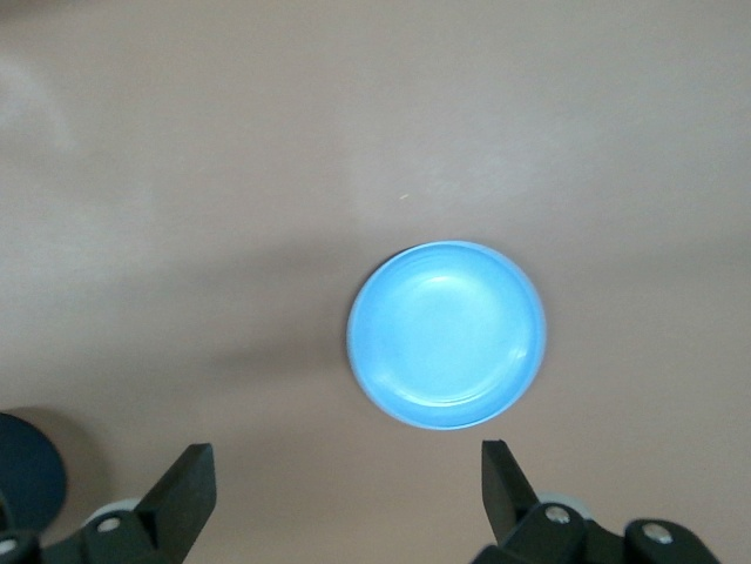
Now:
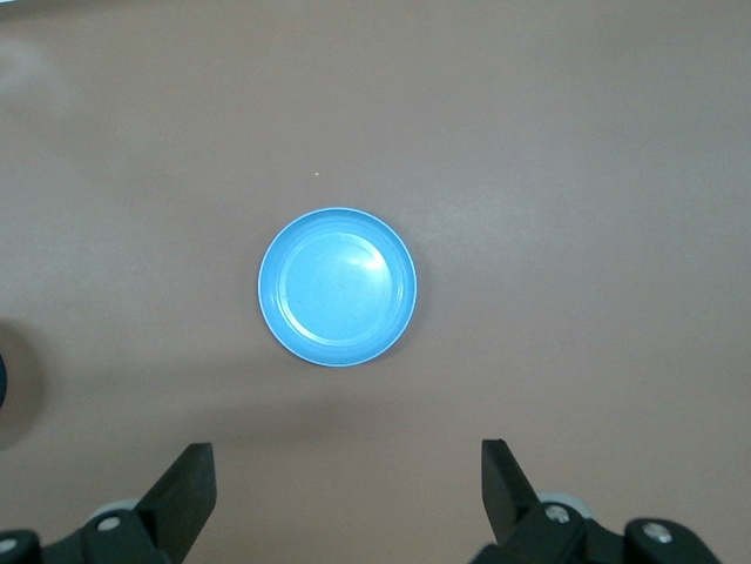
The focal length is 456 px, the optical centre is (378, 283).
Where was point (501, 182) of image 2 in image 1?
[636, 189]
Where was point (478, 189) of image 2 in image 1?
[607, 200]
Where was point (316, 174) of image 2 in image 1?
[404, 199]
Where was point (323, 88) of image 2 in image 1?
[403, 86]
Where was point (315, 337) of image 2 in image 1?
[420, 395]
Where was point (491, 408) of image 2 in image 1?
[626, 452]
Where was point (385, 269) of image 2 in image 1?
[499, 309]
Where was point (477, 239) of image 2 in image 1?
[607, 261]
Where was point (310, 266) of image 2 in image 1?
[407, 312]
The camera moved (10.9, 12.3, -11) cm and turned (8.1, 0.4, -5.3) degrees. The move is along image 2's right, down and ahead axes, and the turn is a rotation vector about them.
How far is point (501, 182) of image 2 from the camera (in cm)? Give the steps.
Same point in image 1: (636, 189)
Lens distortion: small
Without the rotation = (636, 189) rotated by (-8.1, -0.4, 5.3) degrees = (632, 278)
Shift in x = 632 - 501 = 131 px
Pixels from centre = 632 - 378 = 254 px
Depth = (focal length * move right - pixels from centre * move ahead) / shift = (456 * 10.9 - 254 * (-11)) / 131 = (4970.4 - (-2794)) / 131 = 7764.4 / 131 = 59.3 cm
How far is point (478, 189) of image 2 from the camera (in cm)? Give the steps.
Same point in image 1: (607, 200)
Lens distortion: small
Without the rotation = (607, 200) rotated by (-8.1, -0.4, 5.3) degrees = (604, 286)
Shift in x = 604 - 478 = 126 px
Pixels from centre = 604 - 378 = 226 px
Depth = (focal length * move right - pixels from centre * move ahead) / shift = (456 * 10.9 - 226 * (-11)) / 126 = (4970.4 - (-2486)) / 126 = 7456.4 / 126 = 59.2 cm
